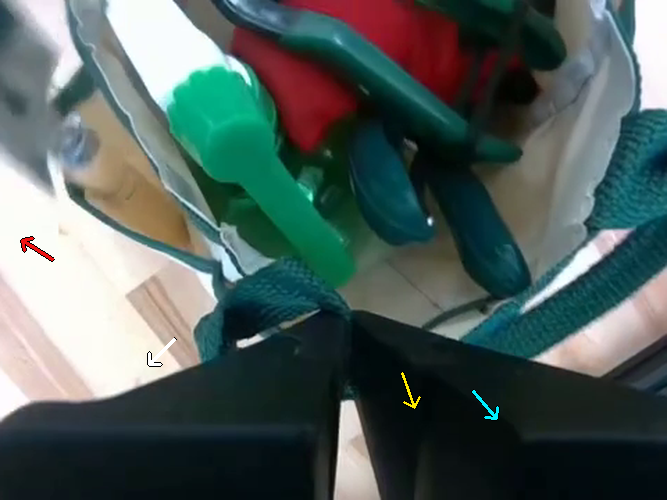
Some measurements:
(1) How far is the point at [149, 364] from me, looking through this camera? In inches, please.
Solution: 10.6
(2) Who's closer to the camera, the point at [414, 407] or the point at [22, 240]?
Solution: point at [414, 407]
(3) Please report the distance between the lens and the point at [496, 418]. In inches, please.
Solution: 1.7
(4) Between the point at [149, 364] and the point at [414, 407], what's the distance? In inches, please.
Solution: 9.6
